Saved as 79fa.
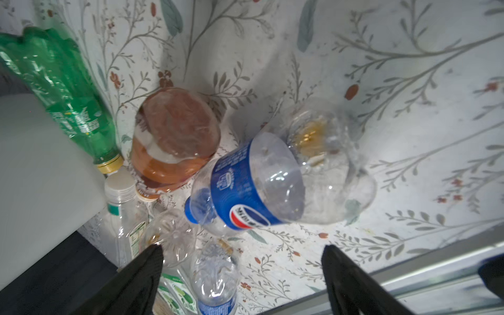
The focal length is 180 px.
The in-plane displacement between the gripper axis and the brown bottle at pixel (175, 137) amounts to 4.2 cm to the left and 4.6 cm up.
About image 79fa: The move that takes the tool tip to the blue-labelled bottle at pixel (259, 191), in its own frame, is 1.0 cm to the right, 2.8 cm up and 1.4 cm forward.
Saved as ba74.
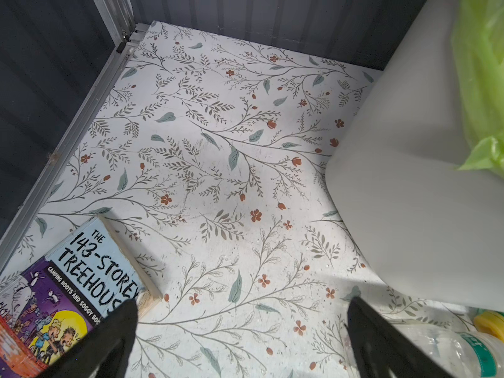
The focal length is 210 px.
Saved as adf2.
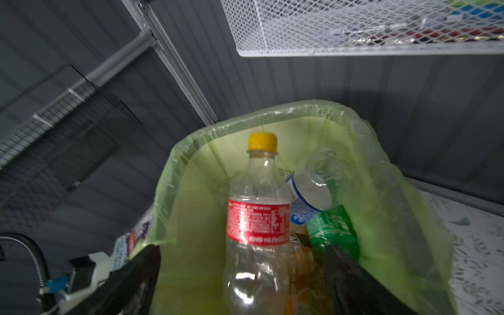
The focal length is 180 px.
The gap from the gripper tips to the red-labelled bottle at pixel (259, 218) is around 7.1 cm.
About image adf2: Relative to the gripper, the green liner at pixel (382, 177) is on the right.
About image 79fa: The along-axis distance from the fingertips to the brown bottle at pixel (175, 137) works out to 4.5 cm.
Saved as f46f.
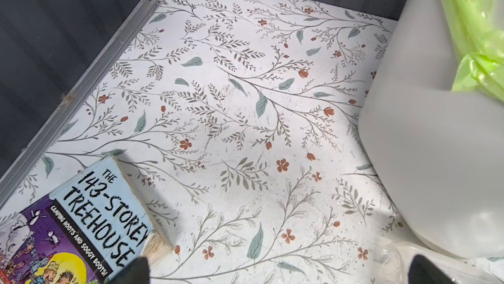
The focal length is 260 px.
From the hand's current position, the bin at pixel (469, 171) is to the right.
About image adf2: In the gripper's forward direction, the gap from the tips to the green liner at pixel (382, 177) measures 6.0 cm.
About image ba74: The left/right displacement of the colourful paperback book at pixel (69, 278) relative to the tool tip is 18.8 cm to the left.
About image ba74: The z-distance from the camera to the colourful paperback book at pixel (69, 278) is 23.5 cm.
